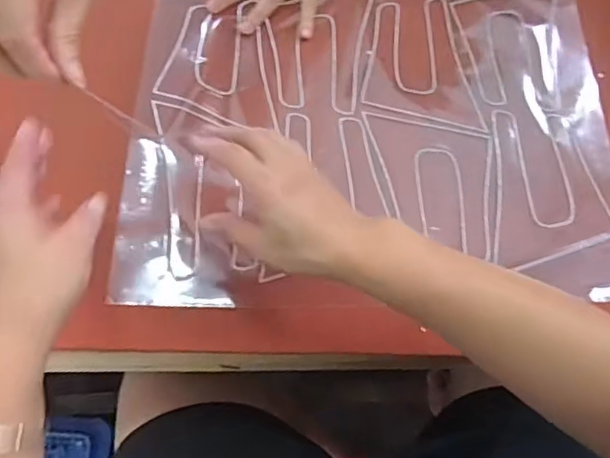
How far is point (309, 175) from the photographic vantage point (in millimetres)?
380

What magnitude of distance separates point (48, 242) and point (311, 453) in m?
0.311

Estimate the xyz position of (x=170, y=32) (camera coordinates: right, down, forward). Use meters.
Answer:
(-0.132, -0.195, 0.554)

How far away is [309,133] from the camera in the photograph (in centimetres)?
52.3

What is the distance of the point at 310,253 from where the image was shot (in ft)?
1.195

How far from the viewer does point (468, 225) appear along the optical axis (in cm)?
48.5

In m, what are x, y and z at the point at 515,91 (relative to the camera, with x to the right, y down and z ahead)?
(0.204, -0.134, 0.527)

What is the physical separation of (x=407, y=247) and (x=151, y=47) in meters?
0.338

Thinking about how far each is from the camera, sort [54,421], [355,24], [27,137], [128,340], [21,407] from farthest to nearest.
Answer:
[54,421] → [355,24] → [128,340] → [27,137] → [21,407]

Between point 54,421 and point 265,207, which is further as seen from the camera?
point 54,421

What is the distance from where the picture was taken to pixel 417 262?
14.10 inches

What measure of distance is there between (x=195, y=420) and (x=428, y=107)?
389 millimetres

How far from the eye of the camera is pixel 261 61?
554 millimetres

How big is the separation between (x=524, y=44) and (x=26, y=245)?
0.478 m

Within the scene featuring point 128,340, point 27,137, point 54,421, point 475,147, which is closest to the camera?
point 27,137

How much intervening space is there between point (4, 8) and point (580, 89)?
0.488 metres

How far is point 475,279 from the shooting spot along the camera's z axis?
1.136 ft

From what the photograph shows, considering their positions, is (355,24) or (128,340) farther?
(355,24)

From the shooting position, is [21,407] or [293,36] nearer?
[21,407]

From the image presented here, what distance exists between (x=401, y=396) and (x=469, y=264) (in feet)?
2.689

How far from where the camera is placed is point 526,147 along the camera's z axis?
0.516m

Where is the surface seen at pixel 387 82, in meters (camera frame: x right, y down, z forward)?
(0.082, -0.144, 0.542)

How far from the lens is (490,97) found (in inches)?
20.86
